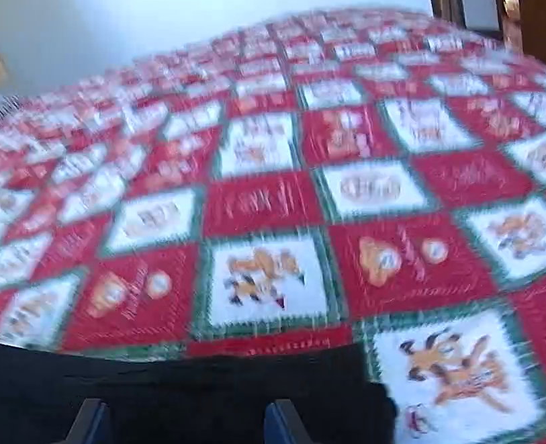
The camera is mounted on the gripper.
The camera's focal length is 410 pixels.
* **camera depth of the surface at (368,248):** 10.9 in
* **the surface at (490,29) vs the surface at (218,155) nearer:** the surface at (218,155)
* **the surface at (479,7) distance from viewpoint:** 132.9 in
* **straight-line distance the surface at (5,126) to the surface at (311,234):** 46.3 in
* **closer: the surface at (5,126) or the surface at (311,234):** the surface at (311,234)
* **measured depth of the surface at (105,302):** 10.7 in
